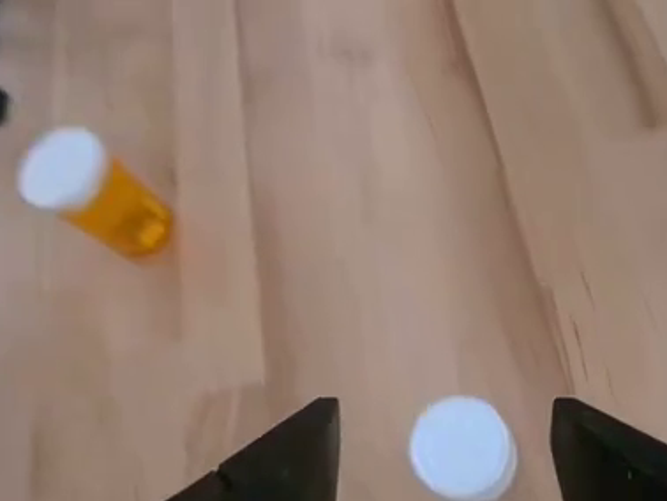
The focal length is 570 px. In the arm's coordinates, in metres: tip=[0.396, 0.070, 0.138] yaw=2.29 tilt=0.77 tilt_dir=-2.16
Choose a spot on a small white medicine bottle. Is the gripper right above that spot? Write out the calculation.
Small white medicine bottle: at (461, 447)
Where the gripper would land: (494, 468)
Error right in the picture ≈ -0.010 m
Error up in the picture ≈ 0.006 m
Picture right, in the arm's axes = (cos(yaw), sin(yaw)) = (cos(2.29), sin(2.29)) = (-0.659, 0.752)
Picture up, in the arm's axes = (-sin(yaw), cos(yaw)) = (-0.752, -0.659)
Move = error right × picture right + error up × picture up = -0.010 × (-0.659, 0.752) + 0.006 × (-0.752, -0.659) = (0.002, -0.011) m
Goal = tip + move = (0.396, 0.070) + (0.002, -0.011) = (0.398, 0.059) m
Distance to move = √(0.002² + (-0.011)²) = 0.011 m
Lined up (within 0.02 m)? 0.011 < 0.02, so yes
